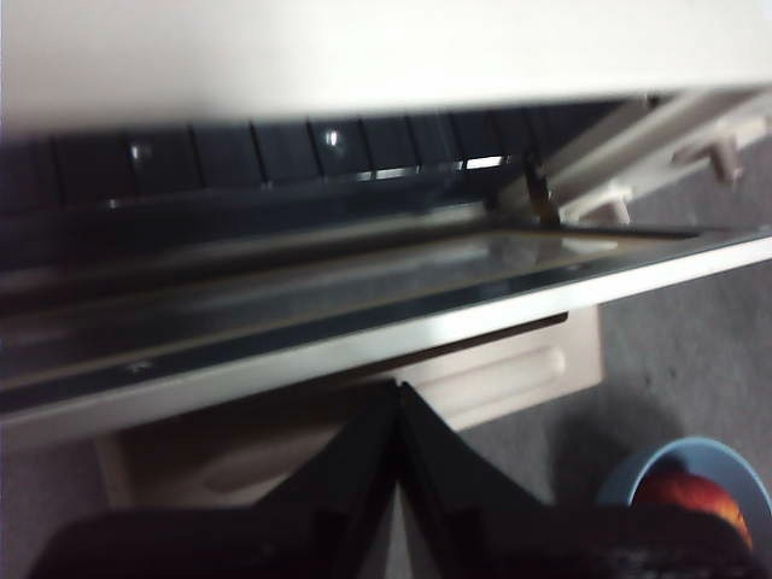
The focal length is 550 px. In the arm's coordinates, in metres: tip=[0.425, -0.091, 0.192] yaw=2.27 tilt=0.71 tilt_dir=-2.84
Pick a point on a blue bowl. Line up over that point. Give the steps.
Blue bowl: pixel (703, 457)
Spot straight below the gripper: (292, 440)
Gap right in the picture ≈ 0.235 m
Gap up in the picture ≈ -0.011 m
Picture right, in the arm's axes = (cos(yaw), sin(yaw)) = (cos(2.27), sin(2.27)) = (-0.644, 0.765)
Picture up, in the arm's axes = (-sin(yaw), cos(yaw)) = (-0.765, -0.644)
Move = gap right * picture right + gap up * picture up = 0.235 * (-0.644, 0.765) + (-0.011) * (-0.765, -0.644) = (-0.143, 0.187) m
Target = tip + move = (0.425, -0.091) + (-0.143, 0.187) = (0.282, 0.096) m
Distance to move = sqrt((-0.143)^2 + 0.187^2) = 0.235 m
Lined up already (within 0.02 m)? 0.235 >= 0.02, so no
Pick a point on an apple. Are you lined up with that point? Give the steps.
Apple: pixel (690, 491)
Spot straight below the gripper: (292, 440)
Gap right in the picture ≈ 0.219 m
Gap up in the picture ≈ -0.029 m
Picture right, in the arm's axes = (cos(yaw), sin(yaw)) = (cos(2.27), sin(2.27)) = (-0.644, 0.765)
Picture up, in the arm's axes = (-sin(yaw), cos(yaw)) = (-0.765, -0.644)
Move = gap right * picture right + gap up * picture up = 0.219 * (-0.644, 0.765) + (-0.029) * (-0.765, -0.644) = (-0.119, 0.186) m
Target = tip + move = (0.425, -0.091) + (-0.119, 0.186) = (0.306, 0.095) m
Distance to move = sqrt((-0.119)^2 + 0.186^2) = 0.221 m
Lined up (within 0.02 m)? 0.221 >= 0.02, so no
